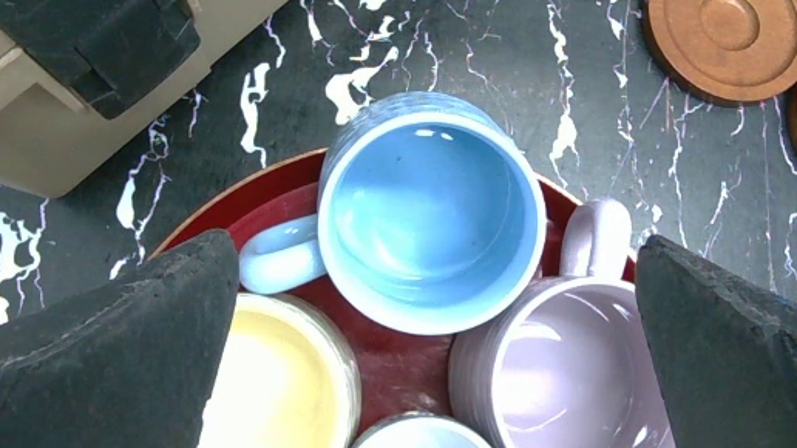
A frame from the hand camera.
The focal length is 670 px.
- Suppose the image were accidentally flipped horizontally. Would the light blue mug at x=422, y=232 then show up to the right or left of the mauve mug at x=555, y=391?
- Right
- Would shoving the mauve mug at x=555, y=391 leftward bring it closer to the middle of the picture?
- Yes
